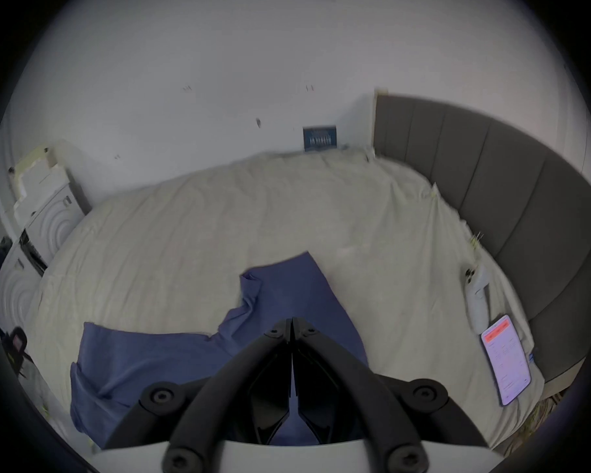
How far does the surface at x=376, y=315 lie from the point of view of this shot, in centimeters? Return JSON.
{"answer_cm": 25}
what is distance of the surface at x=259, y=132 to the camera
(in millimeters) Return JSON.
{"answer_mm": 844}
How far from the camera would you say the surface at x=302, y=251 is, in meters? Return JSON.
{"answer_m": 0.35}
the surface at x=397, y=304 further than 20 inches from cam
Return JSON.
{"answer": false}
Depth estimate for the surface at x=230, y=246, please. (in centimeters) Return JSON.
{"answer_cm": 39}
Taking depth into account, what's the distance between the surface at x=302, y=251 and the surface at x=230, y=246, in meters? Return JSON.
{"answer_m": 0.16}
